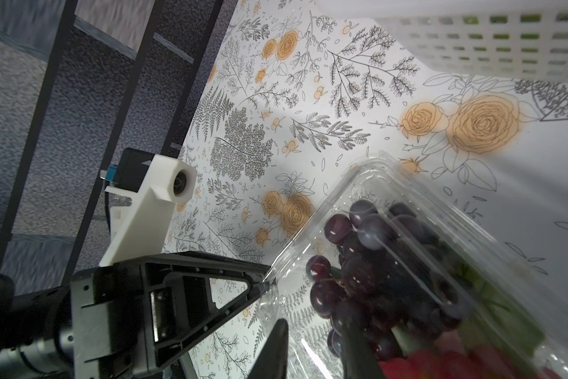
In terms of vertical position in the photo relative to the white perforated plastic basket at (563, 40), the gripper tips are further down.
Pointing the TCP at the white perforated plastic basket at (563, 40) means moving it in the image up.
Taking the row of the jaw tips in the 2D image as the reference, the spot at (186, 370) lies below it.
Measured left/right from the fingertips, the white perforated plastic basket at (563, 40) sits 4 in right.
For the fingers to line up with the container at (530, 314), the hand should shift 5 in right.
